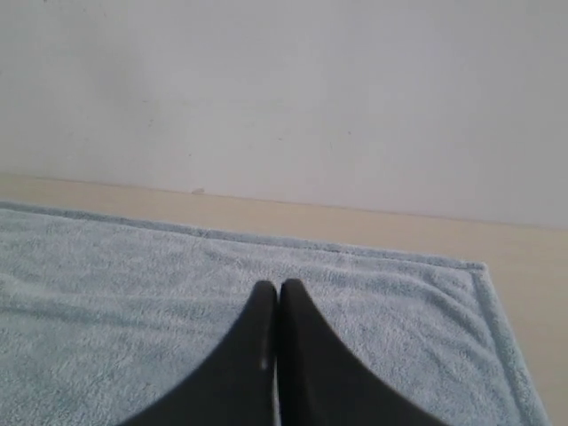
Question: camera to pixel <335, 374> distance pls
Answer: Depth: 7.3 cm.

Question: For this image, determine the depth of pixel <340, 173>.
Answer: That's 66.8 cm.

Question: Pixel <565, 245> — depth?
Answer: It's 61.9 cm away.

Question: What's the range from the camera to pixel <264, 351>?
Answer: Looks like 8.1 cm.

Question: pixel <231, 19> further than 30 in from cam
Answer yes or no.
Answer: No.

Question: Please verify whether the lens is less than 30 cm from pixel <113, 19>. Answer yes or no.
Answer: No.

